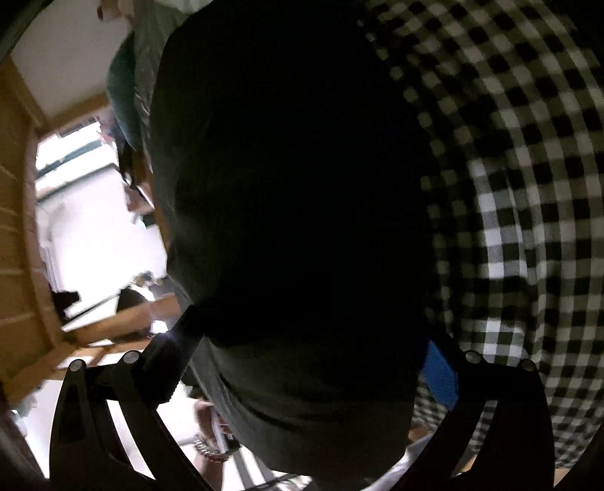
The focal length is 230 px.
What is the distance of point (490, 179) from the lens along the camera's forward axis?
7.2cm

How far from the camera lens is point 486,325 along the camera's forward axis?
0.302ft

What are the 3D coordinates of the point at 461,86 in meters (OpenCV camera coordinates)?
(0.069, -0.069, 0.065)

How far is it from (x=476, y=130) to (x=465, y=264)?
0.067 m

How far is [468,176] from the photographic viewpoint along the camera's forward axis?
83mm

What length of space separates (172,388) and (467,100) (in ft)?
0.571

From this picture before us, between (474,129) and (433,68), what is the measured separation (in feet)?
0.116

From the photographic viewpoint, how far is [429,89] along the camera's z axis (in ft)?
0.263

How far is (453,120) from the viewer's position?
0.254ft

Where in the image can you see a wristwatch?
(213, 451)

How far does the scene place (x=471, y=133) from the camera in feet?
0.238

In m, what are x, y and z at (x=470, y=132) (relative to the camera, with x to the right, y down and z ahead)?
(0.073, -0.049, 0.072)

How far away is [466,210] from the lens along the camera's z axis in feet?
0.296

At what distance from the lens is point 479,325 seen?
9.6cm
